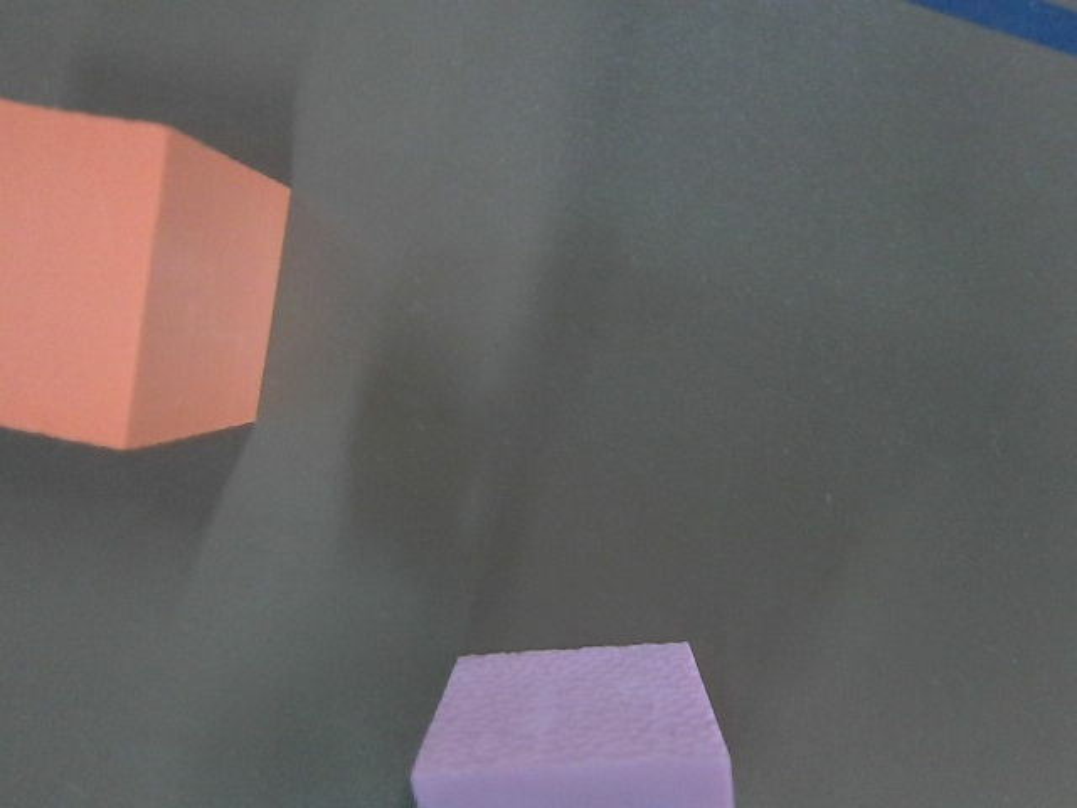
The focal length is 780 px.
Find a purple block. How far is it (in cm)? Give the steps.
Pixel: (589, 728)
Opposite edges: (433, 725), (717, 725)
Size in the image = 717 - 433 = 284 px
Physical size ≈ 5.1 cm
Depth = focal length * physical size / size in the image = 780 * 5.1 / 284 = 14.0 cm
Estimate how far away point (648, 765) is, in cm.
12.9
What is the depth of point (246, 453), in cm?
19.2
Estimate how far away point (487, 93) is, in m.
0.182
